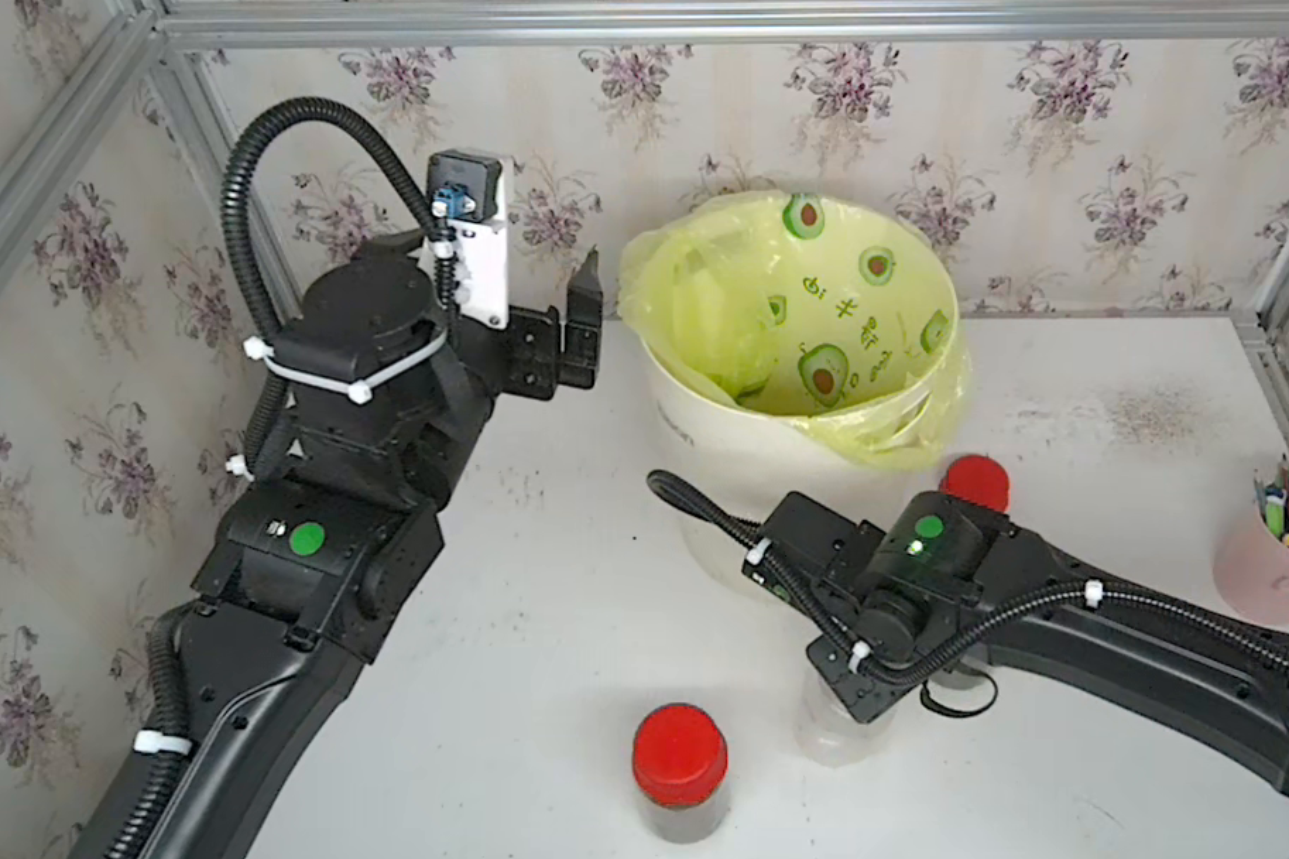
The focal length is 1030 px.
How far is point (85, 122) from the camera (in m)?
0.824
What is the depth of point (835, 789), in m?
0.876
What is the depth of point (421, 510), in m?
0.476
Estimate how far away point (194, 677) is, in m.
0.425
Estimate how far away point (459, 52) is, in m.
1.023
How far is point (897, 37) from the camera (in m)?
1.033
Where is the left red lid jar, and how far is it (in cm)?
(681, 753), 77.2 cm
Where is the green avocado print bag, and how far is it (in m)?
(840, 321), 0.957 m
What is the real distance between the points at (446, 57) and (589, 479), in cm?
44.7
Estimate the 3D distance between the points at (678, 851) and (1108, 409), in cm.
66.5
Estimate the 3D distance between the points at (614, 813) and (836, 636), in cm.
37.3
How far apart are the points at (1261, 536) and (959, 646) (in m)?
0.500
